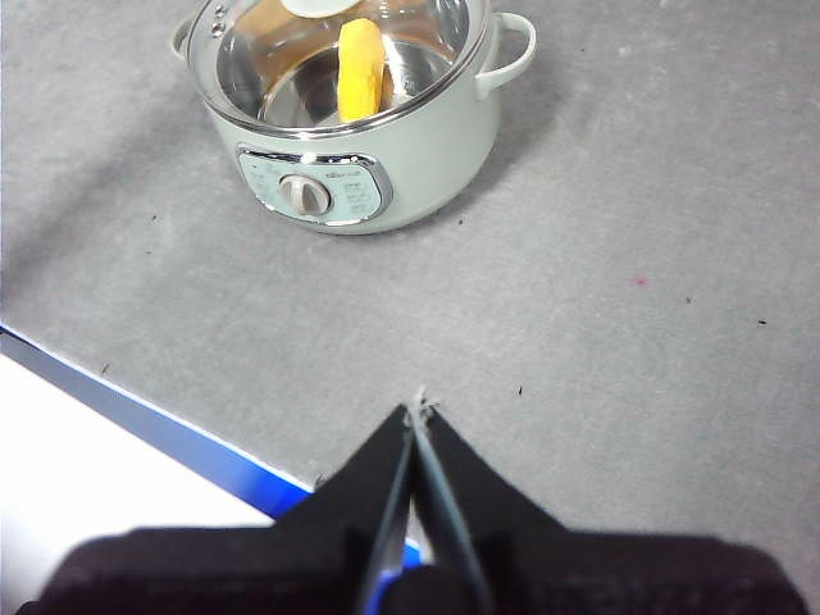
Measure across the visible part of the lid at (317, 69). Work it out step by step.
Actual span ≈ 21.6 cm
Opposite edges: (191, 69), (460, 69)
Apparent span = 460 - 191 = 269 px
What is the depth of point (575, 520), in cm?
38.4
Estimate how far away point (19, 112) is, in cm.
66.5
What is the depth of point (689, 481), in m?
0.385
